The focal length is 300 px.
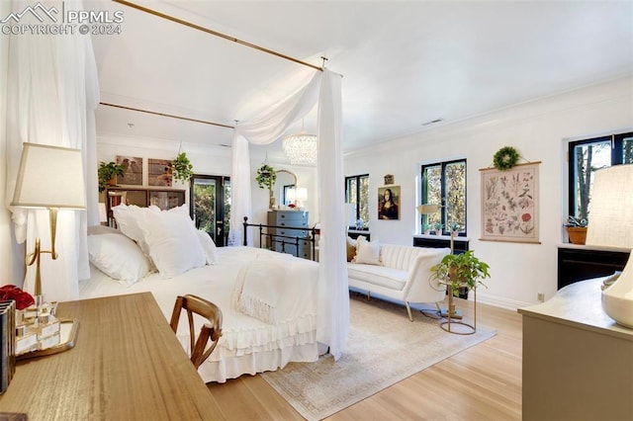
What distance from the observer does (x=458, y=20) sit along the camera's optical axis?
216 centimetres

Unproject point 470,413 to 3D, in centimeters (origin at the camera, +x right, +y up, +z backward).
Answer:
(100, -132, -194)

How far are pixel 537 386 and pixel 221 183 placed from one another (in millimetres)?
5978

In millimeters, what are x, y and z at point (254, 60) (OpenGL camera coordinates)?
(-567, 1374, -2732)

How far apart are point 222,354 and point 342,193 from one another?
1.56m

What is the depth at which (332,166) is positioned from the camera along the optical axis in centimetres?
253

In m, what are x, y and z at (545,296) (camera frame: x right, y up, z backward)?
(2.87, -1.09, -3.74)

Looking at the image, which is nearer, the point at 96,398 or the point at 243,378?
the point at 96,398

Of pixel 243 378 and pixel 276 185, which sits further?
pixel 276 185

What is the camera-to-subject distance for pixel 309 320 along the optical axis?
8.23 ft

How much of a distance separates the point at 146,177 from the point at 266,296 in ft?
14.6

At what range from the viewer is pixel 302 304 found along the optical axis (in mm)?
2510

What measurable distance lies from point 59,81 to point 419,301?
3.71m

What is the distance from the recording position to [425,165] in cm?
538

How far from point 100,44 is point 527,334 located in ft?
11.5

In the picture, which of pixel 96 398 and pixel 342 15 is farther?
pixel 342 15

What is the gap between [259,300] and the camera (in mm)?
2232

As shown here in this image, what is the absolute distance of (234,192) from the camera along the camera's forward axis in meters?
4.14

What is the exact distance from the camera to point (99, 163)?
5012 millimetres

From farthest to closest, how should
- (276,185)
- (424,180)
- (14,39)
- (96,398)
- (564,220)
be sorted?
(276,185) > (424,180) > (564,220) > (14,39) > (96,398)

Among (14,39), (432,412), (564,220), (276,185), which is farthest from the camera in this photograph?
(276,185)

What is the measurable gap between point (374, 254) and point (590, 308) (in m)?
3.23

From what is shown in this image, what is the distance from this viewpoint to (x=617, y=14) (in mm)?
2100
